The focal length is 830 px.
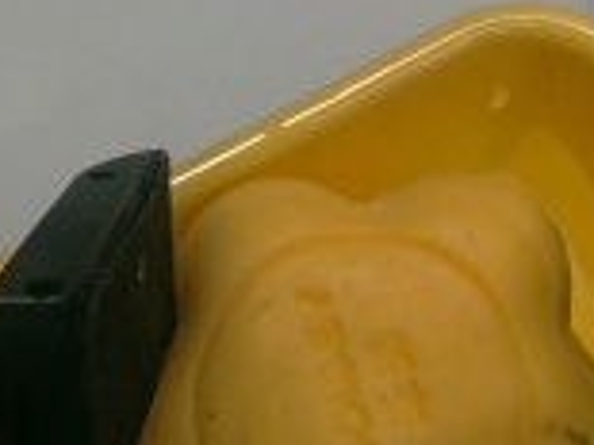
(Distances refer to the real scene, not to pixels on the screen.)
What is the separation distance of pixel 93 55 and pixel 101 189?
86 millimetres

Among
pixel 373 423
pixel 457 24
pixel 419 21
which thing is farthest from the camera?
pixel 419 21

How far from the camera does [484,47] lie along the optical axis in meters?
0.121

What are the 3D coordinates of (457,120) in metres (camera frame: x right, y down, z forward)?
(0.025, -0.016, 0.129)

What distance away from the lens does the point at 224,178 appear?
110 mm

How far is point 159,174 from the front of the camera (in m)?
0.092

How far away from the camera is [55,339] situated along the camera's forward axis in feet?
0.225

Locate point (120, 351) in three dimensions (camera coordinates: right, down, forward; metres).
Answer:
(-0.016, 0.012, 0.076)

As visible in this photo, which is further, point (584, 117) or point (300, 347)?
point (584, 117)

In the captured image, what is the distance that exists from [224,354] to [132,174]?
23mm

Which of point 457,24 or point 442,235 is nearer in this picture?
point 442,235

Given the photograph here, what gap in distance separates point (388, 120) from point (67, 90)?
0.073 m

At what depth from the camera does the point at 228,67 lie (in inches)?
6.41

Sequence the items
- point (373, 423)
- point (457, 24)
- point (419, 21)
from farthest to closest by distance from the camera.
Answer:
point (419, 21), point (457, 24), point (373, 423)

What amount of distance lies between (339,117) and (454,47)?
0.066ft

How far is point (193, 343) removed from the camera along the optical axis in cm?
8.5

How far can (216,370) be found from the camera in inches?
3.21

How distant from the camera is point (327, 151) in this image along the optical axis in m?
0.120

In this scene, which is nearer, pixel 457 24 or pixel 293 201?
pixel 293 201

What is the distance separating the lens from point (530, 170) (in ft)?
0.448

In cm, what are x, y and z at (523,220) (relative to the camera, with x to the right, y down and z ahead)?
(2.4, 0.0, 8.7)

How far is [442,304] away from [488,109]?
57mm
